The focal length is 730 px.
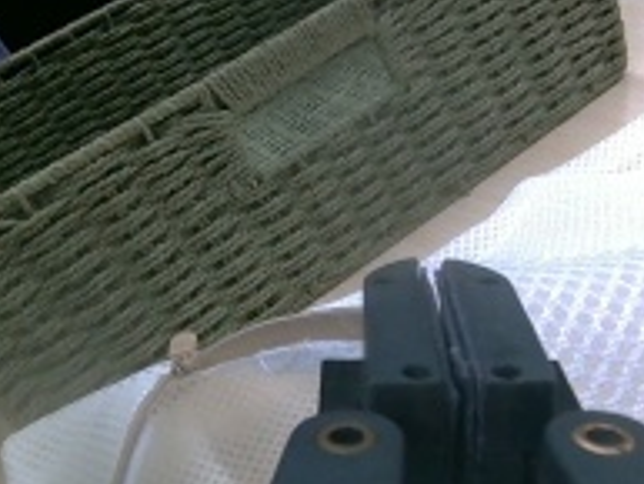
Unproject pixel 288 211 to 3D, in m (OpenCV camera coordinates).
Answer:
(-0.015, -0.014, 0.343)

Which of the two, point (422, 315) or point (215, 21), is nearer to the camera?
point (422, 315)

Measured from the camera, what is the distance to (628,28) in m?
0.46

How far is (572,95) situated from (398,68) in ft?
0.38

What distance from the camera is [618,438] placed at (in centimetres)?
7.1

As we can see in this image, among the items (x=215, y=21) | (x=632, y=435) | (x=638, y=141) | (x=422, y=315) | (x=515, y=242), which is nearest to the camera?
(x=632, y=435)

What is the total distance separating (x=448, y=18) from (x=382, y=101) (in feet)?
0.17

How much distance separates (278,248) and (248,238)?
0.02 metres

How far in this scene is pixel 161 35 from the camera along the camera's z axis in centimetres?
53.6

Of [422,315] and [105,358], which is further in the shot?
[105,358]

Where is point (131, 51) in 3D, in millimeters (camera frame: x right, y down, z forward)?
(-134, -134, 530)

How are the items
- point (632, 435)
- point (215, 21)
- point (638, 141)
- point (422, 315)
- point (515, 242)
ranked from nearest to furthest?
1. point (632, 435)
2. point (422, 315)
3. point (515, 242)
4. point (638, 141)
5. point (215, 21)

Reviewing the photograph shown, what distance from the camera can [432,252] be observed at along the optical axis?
0.36 metres

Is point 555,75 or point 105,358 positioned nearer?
point 105,358

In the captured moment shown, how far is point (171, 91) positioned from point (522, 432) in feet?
1.67

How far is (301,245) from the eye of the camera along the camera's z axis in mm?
350

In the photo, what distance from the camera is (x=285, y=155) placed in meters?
0.34

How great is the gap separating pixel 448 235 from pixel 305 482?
0.31 meters

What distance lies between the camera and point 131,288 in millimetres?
319

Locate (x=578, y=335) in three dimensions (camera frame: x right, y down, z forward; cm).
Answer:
(6.4, 2.3, 17.5)

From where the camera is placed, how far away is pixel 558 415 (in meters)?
0.07

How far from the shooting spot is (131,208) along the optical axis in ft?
1.02
